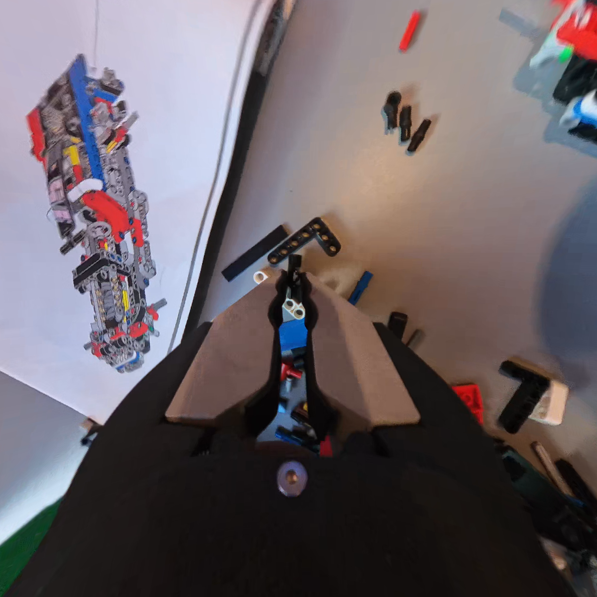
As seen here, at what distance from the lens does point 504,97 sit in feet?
0.441

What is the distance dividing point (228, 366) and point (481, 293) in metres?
0.150

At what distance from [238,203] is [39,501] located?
0.943ft

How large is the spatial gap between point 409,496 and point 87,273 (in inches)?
7.59

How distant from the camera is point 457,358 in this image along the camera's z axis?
161mm

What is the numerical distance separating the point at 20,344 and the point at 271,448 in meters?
0.190

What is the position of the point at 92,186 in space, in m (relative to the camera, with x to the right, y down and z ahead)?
(-0.117, -0.064, 0.145)

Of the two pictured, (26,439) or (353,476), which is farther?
(26,439)

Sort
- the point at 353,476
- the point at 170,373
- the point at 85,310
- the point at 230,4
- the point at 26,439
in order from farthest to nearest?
the point at 26,439, the point at 85,310, the point at 230,4, the point at 170,373, the point at 353,476

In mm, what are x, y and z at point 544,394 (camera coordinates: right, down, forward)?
(141, 55, 150)

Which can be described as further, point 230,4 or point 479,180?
point 479,180

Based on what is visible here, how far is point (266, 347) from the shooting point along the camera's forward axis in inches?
3.33

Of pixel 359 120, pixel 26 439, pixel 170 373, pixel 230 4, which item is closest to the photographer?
pixel 170 373

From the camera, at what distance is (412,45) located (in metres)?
0.134

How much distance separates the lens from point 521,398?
0.155 m

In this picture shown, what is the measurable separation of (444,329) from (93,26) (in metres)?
0.245

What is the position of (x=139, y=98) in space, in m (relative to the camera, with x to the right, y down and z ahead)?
(-0.080, -0.101, 0.129)

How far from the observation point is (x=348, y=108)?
141 mm

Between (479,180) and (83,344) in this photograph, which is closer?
(479,180)

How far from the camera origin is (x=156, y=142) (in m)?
0.133

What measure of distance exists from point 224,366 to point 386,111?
5.86 inches

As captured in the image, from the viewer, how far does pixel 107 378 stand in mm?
169

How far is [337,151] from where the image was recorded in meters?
0.146
